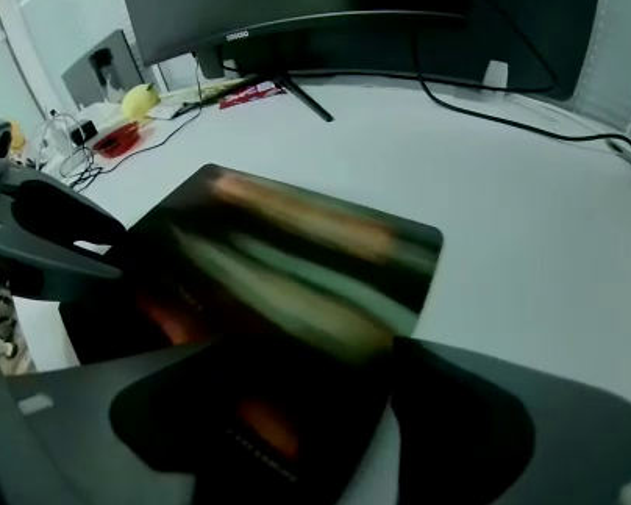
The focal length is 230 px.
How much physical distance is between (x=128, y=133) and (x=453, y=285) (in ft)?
1.546

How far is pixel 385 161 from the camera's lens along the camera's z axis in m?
0.197

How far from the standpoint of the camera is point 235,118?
302 mm

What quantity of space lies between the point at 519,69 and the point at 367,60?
266 mm

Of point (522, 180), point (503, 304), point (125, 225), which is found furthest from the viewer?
point (125, 225)

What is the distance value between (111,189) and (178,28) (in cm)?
33.9

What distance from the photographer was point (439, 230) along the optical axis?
0.489 ft

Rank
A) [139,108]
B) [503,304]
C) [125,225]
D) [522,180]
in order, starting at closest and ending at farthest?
[503,304]
[522,180]
[125,225]
[139,108]

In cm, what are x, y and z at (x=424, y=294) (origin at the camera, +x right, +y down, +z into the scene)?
(6.1, 2.5, 12.6)

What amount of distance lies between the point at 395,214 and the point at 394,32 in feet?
1.090

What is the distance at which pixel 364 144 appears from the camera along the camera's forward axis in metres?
0.217

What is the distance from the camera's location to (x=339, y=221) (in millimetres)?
163

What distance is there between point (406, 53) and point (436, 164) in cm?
26.8

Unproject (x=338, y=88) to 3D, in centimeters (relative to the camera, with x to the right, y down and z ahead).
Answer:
(3.5, -25.9, 32.1)

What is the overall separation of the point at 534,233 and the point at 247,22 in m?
0.442

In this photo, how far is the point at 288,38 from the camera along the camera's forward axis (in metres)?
0.325

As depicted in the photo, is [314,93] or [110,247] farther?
[314,93]

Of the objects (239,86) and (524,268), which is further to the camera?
(239,86)

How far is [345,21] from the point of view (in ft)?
0.695

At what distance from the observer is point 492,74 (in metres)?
0.273

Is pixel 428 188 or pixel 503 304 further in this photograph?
pixel 428 188

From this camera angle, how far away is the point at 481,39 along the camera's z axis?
24.0 centimetres

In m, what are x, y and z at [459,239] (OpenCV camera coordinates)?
(0.096, -0.007, 0.142)
